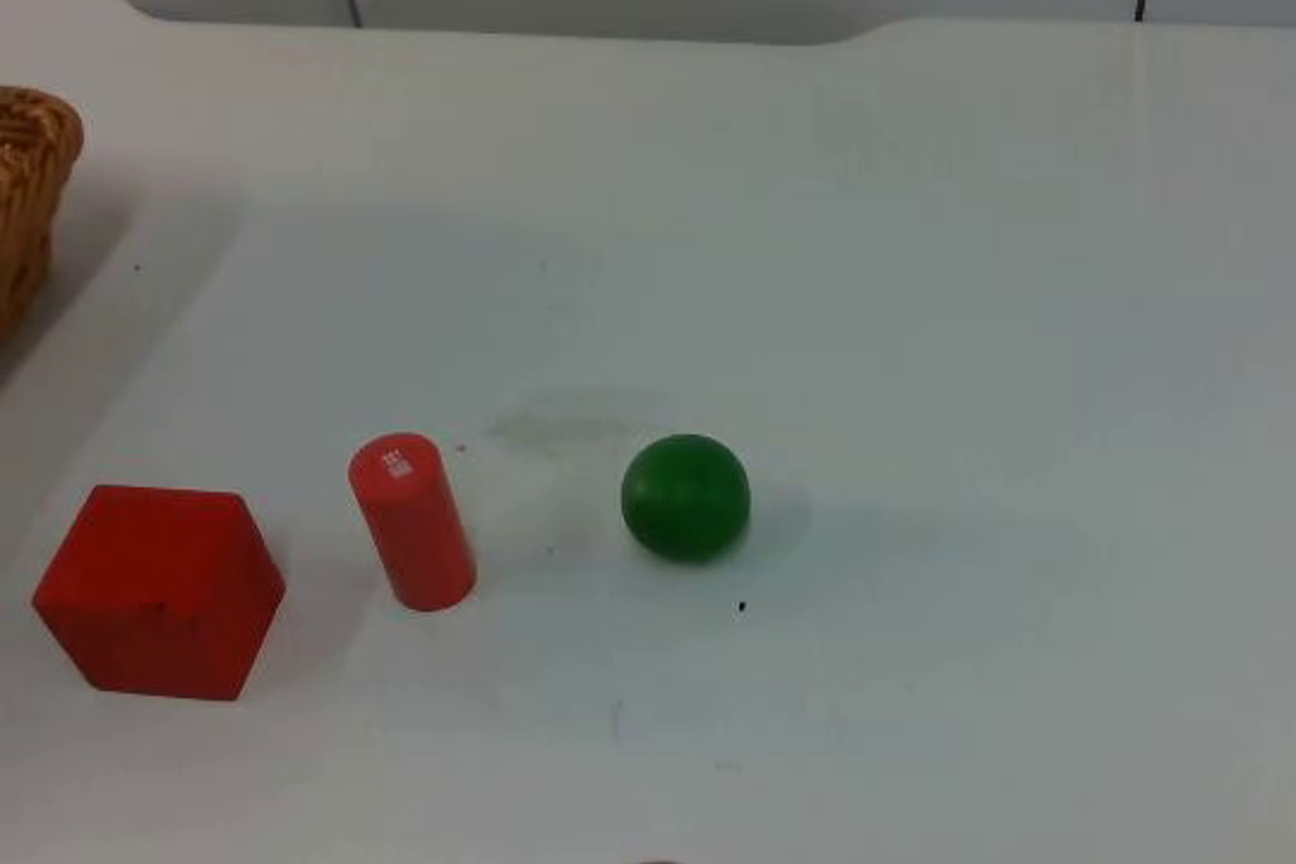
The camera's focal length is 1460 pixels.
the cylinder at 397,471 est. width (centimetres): 2.8
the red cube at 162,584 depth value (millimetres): 440
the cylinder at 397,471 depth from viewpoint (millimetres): 453
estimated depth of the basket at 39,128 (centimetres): 55.4
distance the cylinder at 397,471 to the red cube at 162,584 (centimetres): 7.6
